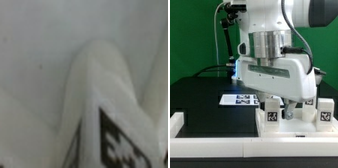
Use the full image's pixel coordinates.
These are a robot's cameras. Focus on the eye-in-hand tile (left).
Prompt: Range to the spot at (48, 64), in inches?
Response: 5.4 inches or so.

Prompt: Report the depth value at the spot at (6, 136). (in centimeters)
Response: Roughly 12.8 centimeters.

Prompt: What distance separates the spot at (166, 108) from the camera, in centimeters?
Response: Its depth is about 11.6 centimeters.

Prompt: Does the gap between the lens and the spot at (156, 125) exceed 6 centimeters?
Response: Yes.

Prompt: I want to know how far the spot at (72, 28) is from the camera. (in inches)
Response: The camera is 5.3 inches from the spot at (72, 28).

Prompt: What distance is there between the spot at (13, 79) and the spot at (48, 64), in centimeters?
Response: Somewhere around 1.7 centimeters.

